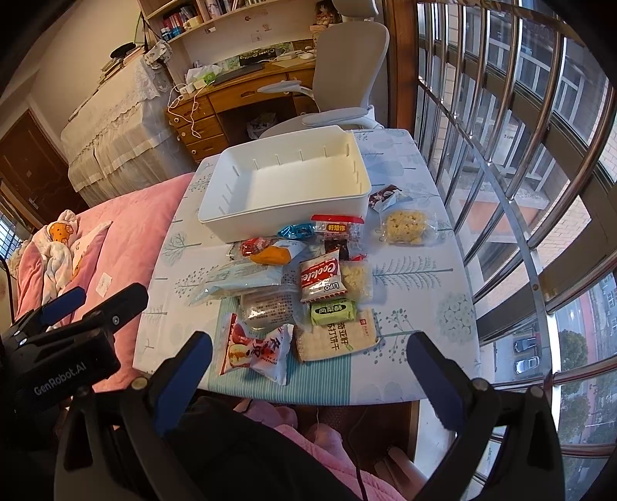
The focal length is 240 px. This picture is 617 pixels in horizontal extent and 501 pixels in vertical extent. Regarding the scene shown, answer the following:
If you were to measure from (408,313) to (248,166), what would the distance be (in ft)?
1.637

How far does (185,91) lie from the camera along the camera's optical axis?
1.087 meters

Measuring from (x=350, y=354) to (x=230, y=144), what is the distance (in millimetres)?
1514

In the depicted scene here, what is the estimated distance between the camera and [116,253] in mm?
752

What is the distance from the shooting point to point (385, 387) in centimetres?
29.1

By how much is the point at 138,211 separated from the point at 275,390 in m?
0.991

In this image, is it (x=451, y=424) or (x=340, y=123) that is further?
(x=340, y=123)

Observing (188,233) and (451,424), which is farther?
(188,233)

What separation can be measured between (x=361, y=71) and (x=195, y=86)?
1106mm

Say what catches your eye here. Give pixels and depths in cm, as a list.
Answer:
- red-and-white packet (256, 353): 30.0 cm

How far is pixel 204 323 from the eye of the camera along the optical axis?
0.389 metres

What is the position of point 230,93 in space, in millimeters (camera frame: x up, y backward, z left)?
(972, -1021, 448)

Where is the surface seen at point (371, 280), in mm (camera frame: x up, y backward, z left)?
(-22, -346, -94)

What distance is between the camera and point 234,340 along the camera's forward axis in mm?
294

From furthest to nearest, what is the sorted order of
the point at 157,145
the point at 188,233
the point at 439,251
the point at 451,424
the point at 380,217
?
the point at 157,145
the point at 188,233
the point at 380,217
the point at 439,251
the point at 451,424

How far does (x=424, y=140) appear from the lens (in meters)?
0.801

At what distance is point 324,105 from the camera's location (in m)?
0.950

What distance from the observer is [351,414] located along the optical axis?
788 millimetres
